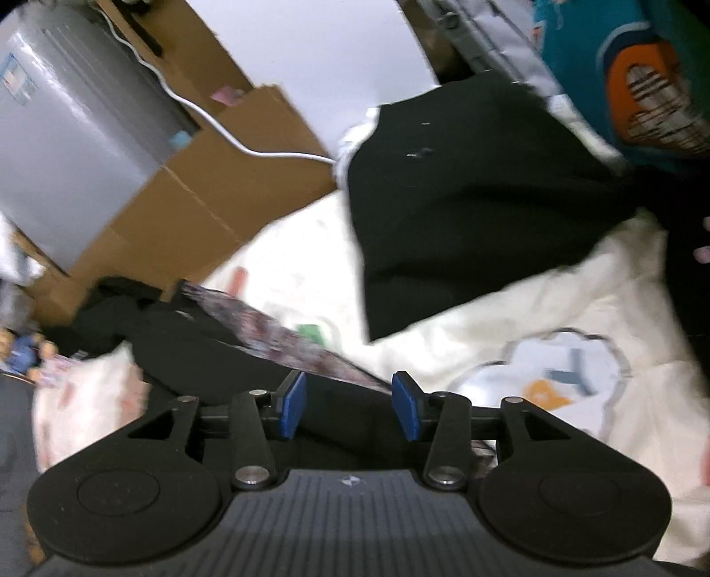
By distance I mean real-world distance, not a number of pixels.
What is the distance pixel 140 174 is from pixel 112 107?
0.181 m

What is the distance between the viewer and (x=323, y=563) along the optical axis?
0.120 ft

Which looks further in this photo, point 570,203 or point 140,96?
point 140,96

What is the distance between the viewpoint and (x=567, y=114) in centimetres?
32.5

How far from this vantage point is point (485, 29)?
0.314 m

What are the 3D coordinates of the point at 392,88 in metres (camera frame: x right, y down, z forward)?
(0.056, -0.299, 0.396)

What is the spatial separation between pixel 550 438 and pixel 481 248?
197 millimetres

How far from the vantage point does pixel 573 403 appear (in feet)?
0.603

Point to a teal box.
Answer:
(621, 66)

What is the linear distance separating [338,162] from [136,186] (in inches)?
16.95

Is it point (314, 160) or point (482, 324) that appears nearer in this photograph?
point (482, 324)

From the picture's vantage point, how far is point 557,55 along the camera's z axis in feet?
0.673

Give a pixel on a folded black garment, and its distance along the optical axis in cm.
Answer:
(466, 213), 25.3 cm

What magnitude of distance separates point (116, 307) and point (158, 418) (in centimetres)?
71.0

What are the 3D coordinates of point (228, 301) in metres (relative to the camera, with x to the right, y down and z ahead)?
(-0.154, -0.002, 0.398)

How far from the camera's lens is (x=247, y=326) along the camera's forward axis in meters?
0.363

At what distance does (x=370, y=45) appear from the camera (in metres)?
0.347

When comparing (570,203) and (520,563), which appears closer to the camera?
(520,563)

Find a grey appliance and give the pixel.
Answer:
(75, 132)

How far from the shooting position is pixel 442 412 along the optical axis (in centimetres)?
8.5
